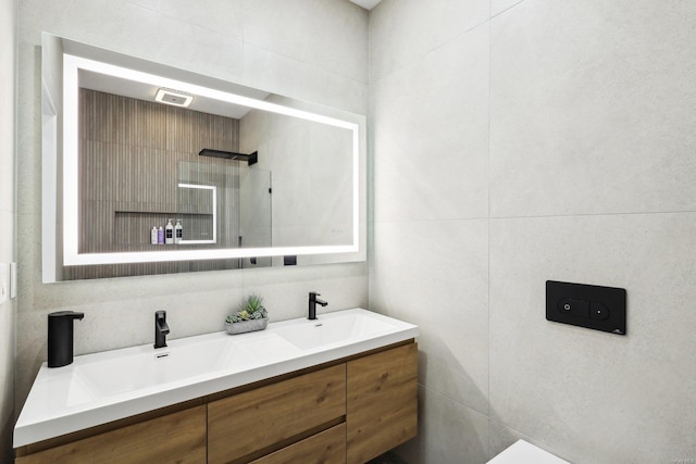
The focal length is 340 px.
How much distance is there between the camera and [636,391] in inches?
42.4

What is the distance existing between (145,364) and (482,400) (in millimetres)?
1392

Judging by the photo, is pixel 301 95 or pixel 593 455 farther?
pixel 301 95

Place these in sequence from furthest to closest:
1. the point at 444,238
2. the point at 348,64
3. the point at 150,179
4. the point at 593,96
the point at 348,64, the point at 444,238, the point at 150,179, the point at 593,96

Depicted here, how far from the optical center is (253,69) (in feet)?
5.59

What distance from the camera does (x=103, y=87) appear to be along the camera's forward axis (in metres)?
1.32

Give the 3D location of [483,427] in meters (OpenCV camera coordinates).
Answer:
(0.60, 0.86, 1.50)

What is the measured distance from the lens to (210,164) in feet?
5.05

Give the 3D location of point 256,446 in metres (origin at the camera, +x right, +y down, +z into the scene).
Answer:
(-0.31, 0.73, 1.16)

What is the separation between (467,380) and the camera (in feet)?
5.15

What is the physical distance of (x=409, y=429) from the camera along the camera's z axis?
164cm

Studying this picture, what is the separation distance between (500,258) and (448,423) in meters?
0.85

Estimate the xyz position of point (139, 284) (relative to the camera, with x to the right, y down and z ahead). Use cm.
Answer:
(-85, 21, 139)

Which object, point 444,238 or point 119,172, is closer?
point 119,172

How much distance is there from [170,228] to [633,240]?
169cm

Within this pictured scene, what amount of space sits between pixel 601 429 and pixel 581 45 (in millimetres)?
1316

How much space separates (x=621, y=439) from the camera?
1104mm

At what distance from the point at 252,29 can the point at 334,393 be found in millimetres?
1728

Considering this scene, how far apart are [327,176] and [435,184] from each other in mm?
626

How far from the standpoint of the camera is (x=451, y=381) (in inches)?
64.3

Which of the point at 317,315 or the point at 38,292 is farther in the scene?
the point at 317,315

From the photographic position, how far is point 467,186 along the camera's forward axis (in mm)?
1569

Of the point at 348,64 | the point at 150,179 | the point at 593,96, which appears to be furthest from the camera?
the point at 348,64
